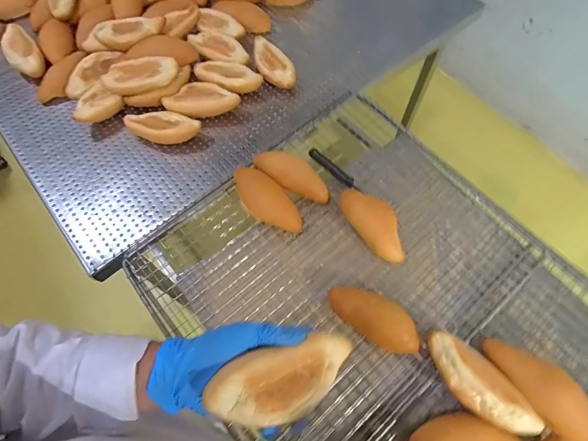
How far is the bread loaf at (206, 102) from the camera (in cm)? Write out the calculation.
Edge pixels: (161, 100), (240, 100)
True size ≈ 16.0 cm
Size in the image = 240 - 161 = 79 px
Focal length ≈ 350 px
Distance from the camera = focal length * true size / size in the image = 350 * 16.0 / 79 = 70.9 cm
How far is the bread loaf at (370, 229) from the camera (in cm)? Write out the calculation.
Edge pixels: (347, 189), (403, 261)
True size ≈ 14.9 cm
Size in the image = sqrt((403 - 347)^2 + (261 - 189)^2) = 91 px
Distance from the camera = focal length * true size / size in the image = 350 * 14.9 / 91 = 57.3 cm
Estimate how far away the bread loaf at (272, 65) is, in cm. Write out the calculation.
Edge pixels: (253, 41), (295, 83)
True size ≈ 12.5 cm
Size in the image = sqrt((295 - 253)^2 + (83 - 41)^2) = 59 px
Distance from the camera = focal length * true size / size in the image = 350 * 12.5 / 59 = 74.2 cm
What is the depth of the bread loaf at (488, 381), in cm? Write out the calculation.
Edge pixels: (429, 335), (536, 435)
True size ≈ 19.7 cm
Size in the image = sqrt((536 - 429)^2 + (435 - 335)^2) = 146 px
Distance from the camera = focal length * true size / size in the image = 350 * 19.7 / 146 = 47.2 cm
